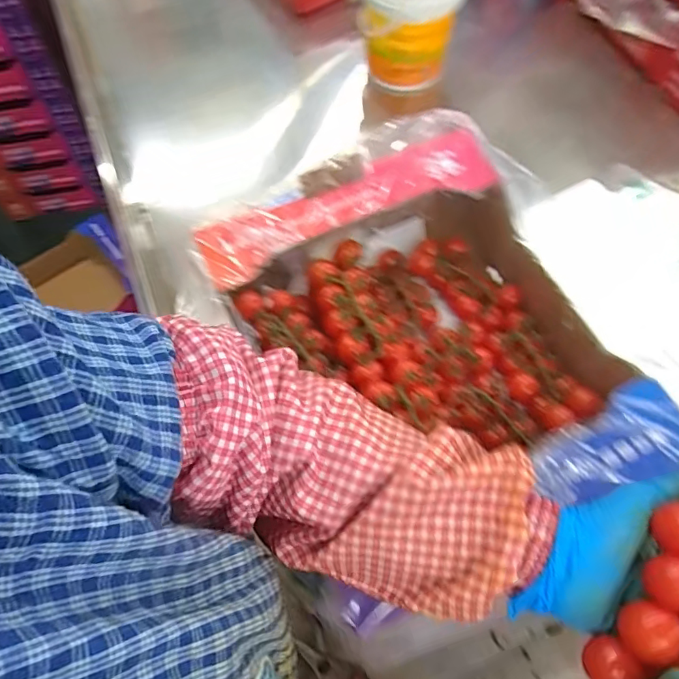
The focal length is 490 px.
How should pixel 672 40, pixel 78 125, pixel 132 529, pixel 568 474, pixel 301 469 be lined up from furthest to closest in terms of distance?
1. pixel 78 125
2. pixel 672 40
3. pixel 568 474
4. pixel 301 469
5. pixel 132 529

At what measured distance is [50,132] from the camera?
1672 mm

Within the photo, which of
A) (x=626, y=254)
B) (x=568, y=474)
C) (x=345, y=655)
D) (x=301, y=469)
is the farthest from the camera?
(x=626, y=254)

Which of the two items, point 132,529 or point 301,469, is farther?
point 301,469

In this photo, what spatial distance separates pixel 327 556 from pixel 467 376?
0.891ft

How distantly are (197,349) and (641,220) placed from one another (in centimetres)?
71.3

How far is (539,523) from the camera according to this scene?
9.96 inches

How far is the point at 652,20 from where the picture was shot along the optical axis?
0.919 m

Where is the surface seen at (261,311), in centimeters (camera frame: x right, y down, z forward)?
(-7.5, -2.1, 48.2)

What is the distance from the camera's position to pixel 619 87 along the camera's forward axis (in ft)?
3.332

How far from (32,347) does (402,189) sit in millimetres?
415

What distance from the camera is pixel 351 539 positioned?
25.2 centimetres

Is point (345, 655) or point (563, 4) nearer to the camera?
point (345, 655)

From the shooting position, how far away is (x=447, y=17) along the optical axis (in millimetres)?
868

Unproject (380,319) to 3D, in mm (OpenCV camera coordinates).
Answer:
(39, -13, 474)

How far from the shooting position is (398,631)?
0.481 m

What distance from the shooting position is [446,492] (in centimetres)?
24.5

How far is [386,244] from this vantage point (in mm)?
573

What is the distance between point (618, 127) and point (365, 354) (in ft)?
2.858

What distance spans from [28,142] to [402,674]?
188.0 centimetres

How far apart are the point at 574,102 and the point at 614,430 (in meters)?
0.937

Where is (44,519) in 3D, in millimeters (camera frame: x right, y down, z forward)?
(-88, 55, 138)
